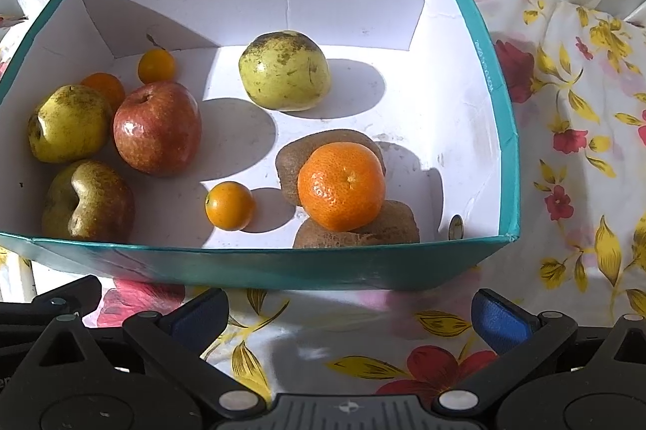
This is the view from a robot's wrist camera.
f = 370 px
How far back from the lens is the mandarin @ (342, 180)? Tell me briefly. Depth: 7.0 inches.
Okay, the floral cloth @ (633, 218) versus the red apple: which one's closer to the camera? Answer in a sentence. The red apple is nearer the lens.
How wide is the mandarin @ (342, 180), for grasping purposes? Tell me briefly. About 1.7 inches, judging by the image.
